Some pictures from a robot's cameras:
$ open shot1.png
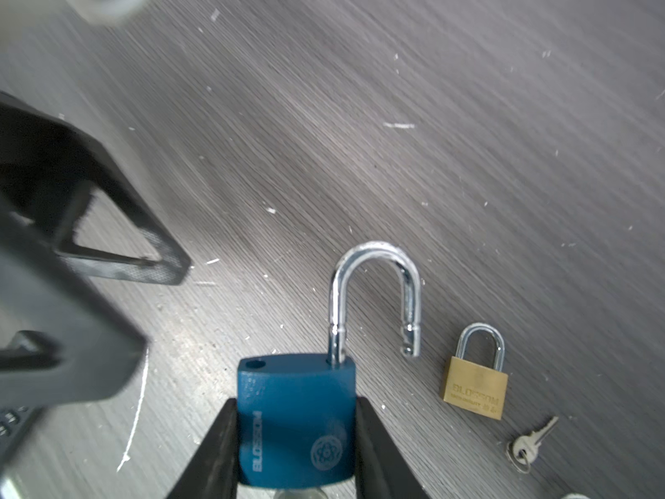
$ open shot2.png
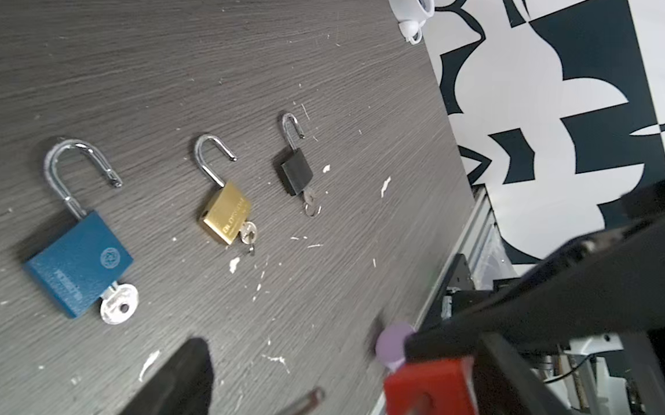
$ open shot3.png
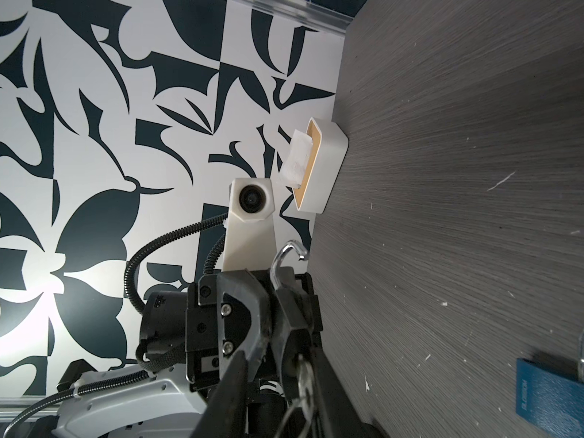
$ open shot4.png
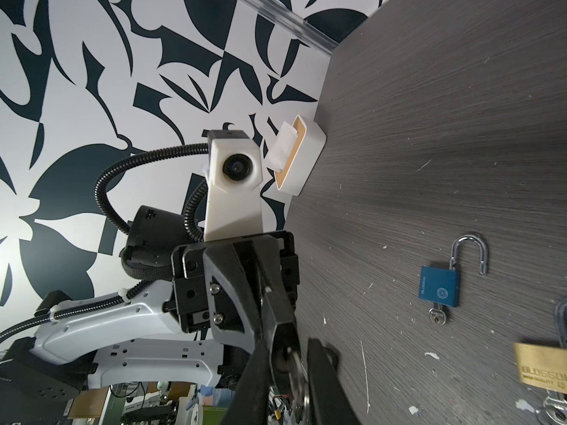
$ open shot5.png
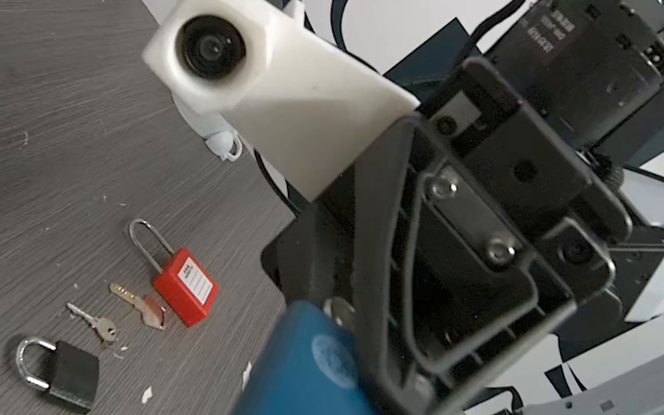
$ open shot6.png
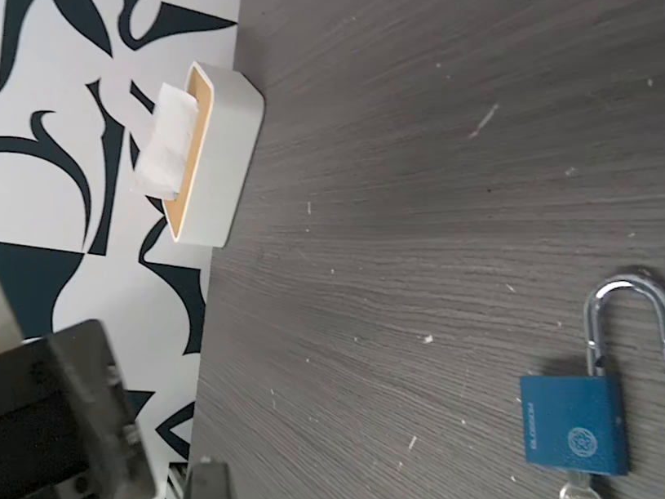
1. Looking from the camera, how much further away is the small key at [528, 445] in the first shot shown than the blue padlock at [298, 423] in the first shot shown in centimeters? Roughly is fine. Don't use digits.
Twelve centimetres.
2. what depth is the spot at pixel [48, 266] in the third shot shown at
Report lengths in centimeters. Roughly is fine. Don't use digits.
Fifty-six centimetres.
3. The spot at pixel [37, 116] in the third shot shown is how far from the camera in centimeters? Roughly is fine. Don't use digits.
Fifty-two centimetres.
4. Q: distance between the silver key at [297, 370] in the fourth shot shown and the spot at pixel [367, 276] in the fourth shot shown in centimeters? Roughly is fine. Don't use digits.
Thirty centimetres.
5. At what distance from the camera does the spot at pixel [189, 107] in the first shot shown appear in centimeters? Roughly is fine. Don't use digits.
Twenty-two centimetres.
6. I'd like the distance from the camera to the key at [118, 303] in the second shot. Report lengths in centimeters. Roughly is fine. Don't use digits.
Twenty-two centimetres.
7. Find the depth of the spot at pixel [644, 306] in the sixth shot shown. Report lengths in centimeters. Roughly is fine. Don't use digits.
Twenty-four centimetres.
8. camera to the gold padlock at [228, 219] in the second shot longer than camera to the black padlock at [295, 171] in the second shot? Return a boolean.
False
